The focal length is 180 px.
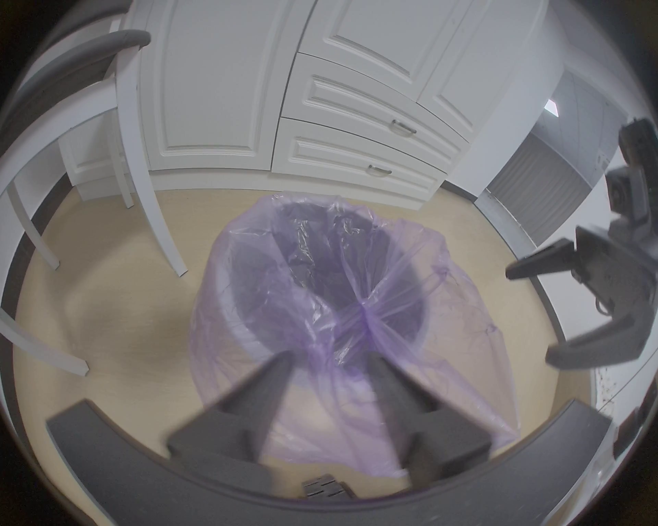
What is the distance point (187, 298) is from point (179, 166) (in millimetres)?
420

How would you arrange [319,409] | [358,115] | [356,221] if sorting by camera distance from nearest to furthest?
[356,221] → [319,409] → [358,115]

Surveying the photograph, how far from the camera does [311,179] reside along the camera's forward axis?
0.608 m

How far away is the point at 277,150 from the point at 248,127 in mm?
113

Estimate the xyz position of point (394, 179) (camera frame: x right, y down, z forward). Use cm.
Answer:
(27.8, -36.0, 68.5)

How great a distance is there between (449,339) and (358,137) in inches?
28.09

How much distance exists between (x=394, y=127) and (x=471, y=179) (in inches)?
68.55

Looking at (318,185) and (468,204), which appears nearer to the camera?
(318,185)

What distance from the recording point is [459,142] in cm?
56.5

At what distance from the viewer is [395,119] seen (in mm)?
462

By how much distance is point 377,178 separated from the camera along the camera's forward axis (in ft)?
2.183

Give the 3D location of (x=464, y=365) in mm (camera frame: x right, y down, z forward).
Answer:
(433, 324, 431)

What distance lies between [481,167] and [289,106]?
2081 millimetres

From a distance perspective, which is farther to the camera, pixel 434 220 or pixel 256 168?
pixel 434 220

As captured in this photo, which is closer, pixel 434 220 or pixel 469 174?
pixel 434 220

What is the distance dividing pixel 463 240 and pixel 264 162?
1.187 metres

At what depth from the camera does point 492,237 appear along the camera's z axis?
1368 mm

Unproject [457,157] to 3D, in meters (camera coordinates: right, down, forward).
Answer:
(0.595, -0.493, 0.633)

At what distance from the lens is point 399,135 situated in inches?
20.20

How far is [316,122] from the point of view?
43.4 centimetres

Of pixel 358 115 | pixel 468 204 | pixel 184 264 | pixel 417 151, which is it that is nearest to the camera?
pixel 184 264

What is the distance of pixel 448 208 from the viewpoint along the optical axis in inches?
48.05

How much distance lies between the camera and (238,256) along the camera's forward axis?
13.3 cm
